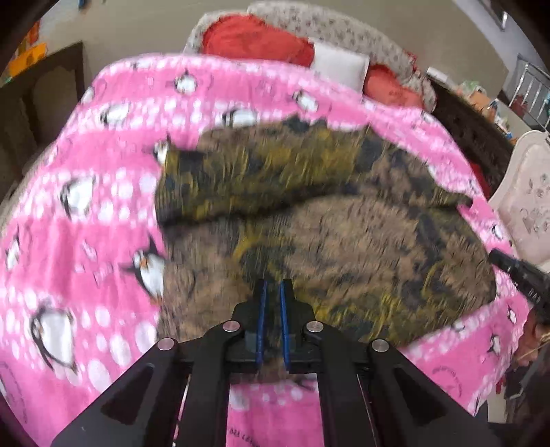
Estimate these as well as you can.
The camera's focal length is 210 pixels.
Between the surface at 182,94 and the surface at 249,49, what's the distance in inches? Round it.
22
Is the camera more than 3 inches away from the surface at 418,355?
Yes
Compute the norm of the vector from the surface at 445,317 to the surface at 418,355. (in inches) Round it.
2
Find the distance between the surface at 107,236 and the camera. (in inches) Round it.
5
